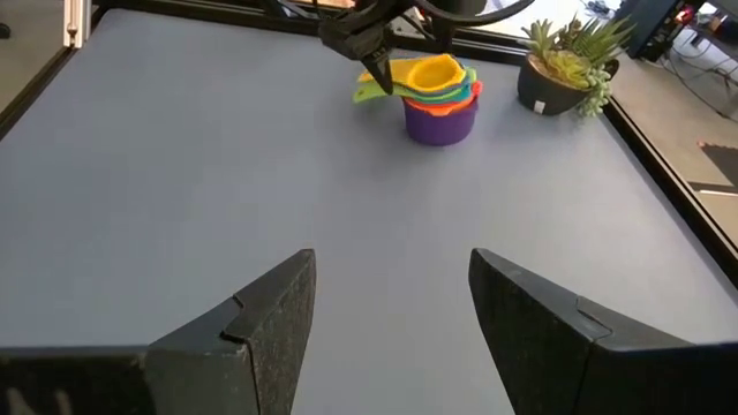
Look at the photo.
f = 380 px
how much further forward from the gripper tips to the purple cup near (439, 125)
(Unit: m) Reply in plain English. 0.310 m from the fingertips.
Does the direction the gripper faces take it within 0.05 m of the purple cup near (439, 125)? No.
